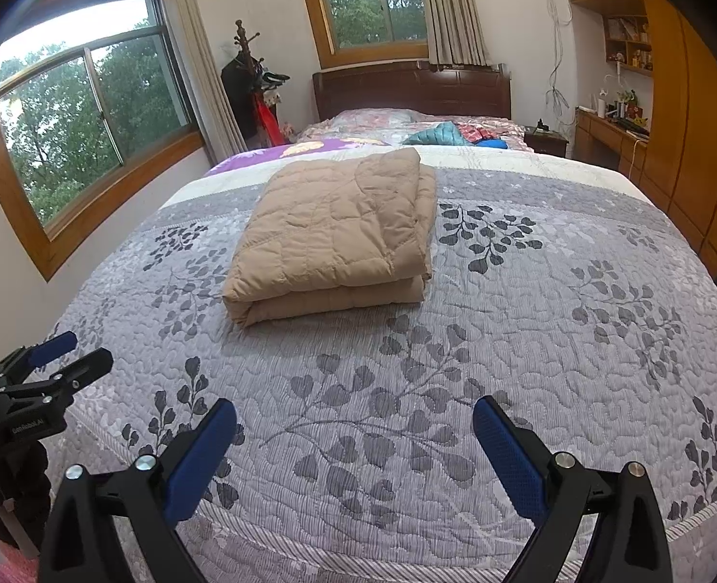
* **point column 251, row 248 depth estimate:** 33.1 centimetres
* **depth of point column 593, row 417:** 18.1 centimetres
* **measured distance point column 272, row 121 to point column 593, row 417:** 259.7 centimetres
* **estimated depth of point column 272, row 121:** 207.7 centimetres
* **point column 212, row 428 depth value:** 8.9 centimetres
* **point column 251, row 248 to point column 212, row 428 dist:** 27.2 centimetres
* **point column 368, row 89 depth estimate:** 227.7 centimetres
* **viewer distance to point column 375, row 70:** 213.9 centimetres
